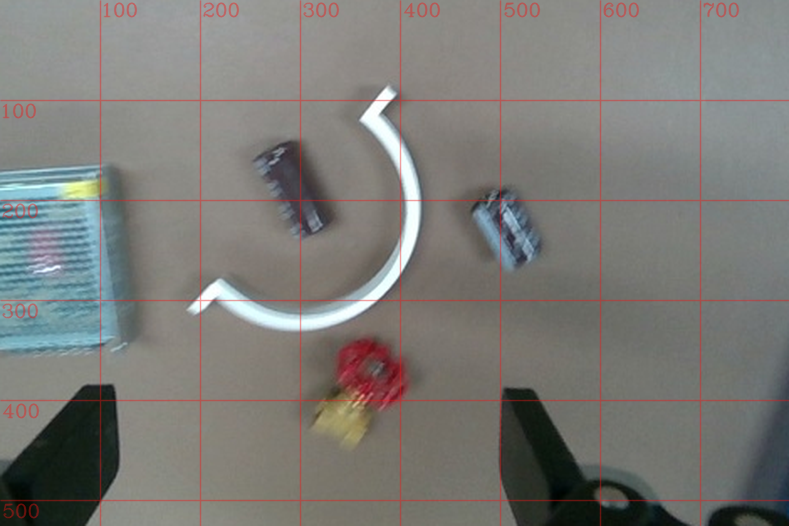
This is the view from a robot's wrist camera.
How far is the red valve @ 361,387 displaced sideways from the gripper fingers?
right by 1.8 cm

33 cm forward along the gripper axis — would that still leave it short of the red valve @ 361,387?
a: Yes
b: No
b: No

